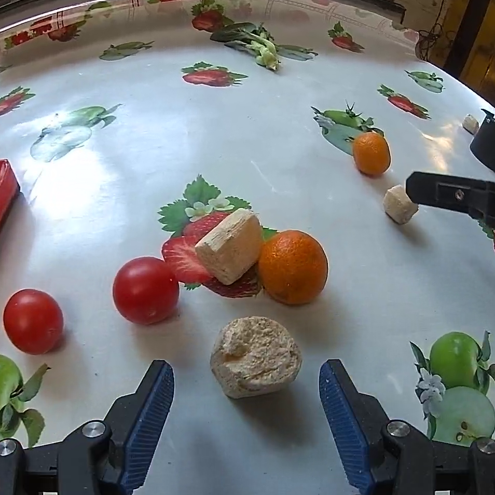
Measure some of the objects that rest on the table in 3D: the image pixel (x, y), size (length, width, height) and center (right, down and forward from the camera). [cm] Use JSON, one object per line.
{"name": "red tomato", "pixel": [33, 321], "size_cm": [3.0, 2.6, 2.7], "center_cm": [-10.2, 3.6, 12.7]}
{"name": "red tomato", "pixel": [146, 289], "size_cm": [3.0, 2.6, 2.7], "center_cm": [-4.7, 2.4, 14.5]}

